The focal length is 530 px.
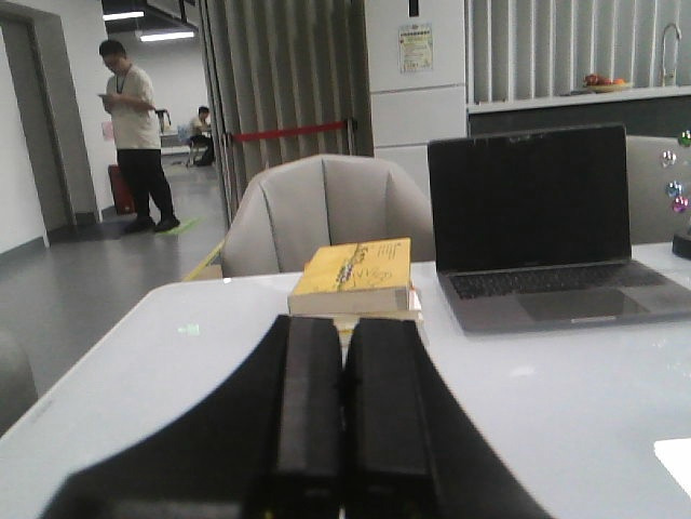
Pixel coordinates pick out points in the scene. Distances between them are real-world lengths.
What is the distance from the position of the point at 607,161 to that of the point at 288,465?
2.809 ft

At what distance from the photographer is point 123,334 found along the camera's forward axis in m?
0.725

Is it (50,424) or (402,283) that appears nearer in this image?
(50,424)

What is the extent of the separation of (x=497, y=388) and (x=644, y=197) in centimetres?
77.6

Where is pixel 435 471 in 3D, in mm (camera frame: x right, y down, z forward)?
(12, 32, 71)

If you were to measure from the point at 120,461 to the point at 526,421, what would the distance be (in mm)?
455

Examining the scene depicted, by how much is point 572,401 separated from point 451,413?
0.456 metres

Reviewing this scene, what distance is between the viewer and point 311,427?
3.19 inches

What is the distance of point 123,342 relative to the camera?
27.58 inches

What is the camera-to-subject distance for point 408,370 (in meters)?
0.096

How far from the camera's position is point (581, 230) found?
2.691 feet

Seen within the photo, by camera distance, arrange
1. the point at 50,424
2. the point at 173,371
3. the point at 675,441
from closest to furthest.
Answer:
the point at 675,441 → the point at 50,424 → the point at 173,371

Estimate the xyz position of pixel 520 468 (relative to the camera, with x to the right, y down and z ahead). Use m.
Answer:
(0.132, 0.177, 0.405)

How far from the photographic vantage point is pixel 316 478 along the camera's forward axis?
0.072 metres

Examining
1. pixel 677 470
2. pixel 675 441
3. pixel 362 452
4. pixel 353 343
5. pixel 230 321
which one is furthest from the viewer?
pixel 230 321

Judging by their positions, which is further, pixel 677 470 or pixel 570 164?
pixel 570 164

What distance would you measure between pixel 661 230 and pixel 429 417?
1146mm

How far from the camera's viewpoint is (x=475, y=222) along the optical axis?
0.823 m

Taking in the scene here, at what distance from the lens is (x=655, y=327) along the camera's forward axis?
0.608 meters

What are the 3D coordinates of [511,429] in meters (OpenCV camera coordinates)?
(0.139, 0.164, 0.450)

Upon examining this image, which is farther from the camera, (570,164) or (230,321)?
(570,164)

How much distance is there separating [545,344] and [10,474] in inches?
20.96

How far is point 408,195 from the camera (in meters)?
1.153
